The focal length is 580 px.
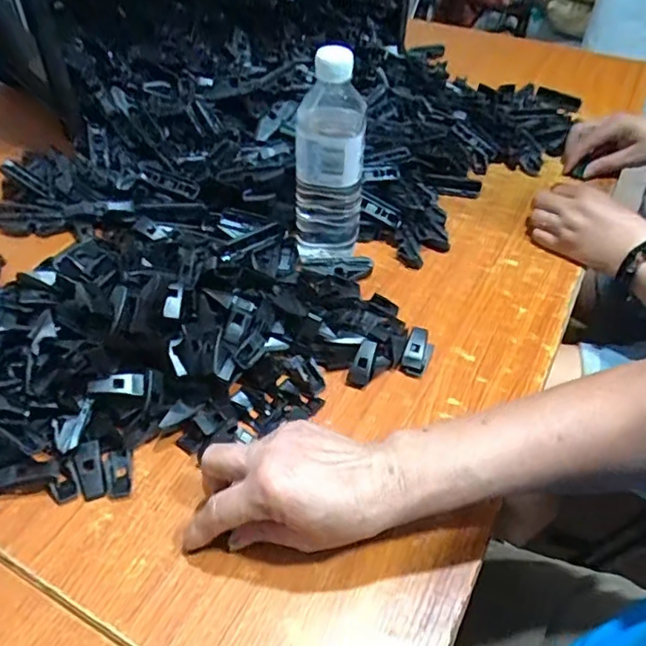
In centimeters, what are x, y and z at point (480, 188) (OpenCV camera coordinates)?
(20.5, -17.5, 75.2)

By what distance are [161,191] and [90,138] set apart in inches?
6.16

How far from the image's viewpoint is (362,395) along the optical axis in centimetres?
49.2

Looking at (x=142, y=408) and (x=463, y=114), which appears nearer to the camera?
(x=142, y=408)

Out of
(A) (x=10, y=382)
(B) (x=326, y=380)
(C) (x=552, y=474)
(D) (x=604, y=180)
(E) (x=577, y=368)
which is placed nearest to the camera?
(C) (x=552, y=474)

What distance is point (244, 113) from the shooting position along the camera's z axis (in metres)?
0.71

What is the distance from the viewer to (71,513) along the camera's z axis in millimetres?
411

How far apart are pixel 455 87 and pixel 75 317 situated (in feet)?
2.25

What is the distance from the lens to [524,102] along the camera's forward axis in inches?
36.45

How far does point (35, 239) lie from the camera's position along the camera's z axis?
645 millimetres

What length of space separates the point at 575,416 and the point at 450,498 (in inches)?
3.69

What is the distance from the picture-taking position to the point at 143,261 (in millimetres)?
510

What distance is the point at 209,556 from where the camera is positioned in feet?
1.27

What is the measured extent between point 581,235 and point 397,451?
393 mm

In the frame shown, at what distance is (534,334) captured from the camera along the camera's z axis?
0.55m

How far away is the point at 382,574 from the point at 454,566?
0.05m

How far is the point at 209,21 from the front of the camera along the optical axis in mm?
995

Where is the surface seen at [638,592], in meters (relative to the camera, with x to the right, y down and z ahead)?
(0.262, 0.225, 0.481)

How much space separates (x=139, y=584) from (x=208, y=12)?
937 millimetres

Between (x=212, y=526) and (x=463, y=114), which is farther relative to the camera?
(x=463, y=114)

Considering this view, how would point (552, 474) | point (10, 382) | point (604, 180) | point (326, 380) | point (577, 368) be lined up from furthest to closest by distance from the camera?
point (604, 180), point (577, 368), point (326, 380), point (10, 382), point (552, 474)

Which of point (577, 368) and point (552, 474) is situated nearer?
point (552, 474)

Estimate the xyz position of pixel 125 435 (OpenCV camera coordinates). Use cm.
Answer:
(-15.6, 8.9, 45.6)
